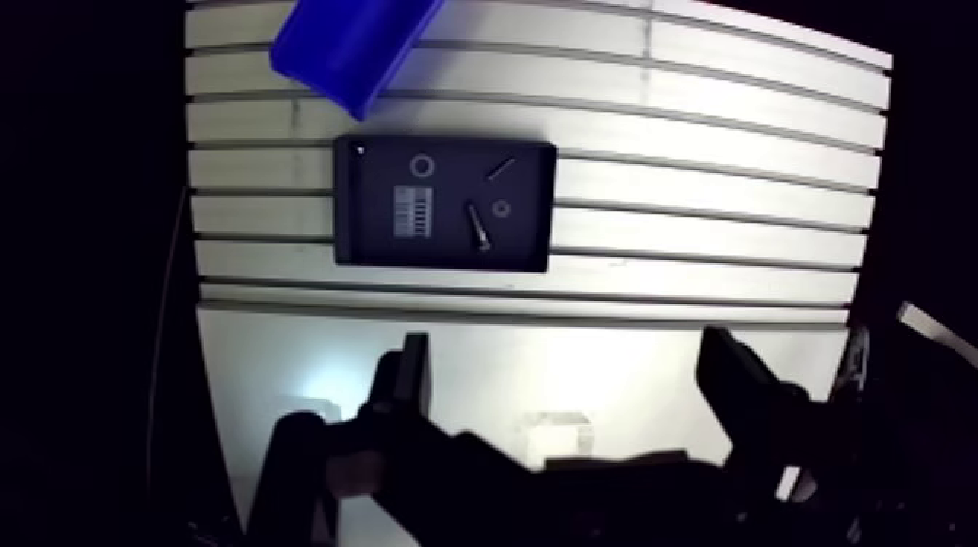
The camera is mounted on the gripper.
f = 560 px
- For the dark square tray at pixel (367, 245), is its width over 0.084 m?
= Yep
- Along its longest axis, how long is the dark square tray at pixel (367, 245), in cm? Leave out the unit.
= 21.1
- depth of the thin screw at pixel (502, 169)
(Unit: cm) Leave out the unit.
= 53.3
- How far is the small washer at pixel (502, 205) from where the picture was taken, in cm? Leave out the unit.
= 54.7
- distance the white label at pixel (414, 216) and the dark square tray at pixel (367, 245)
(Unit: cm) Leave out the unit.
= 5.6
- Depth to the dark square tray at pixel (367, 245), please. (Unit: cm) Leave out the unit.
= 55.8
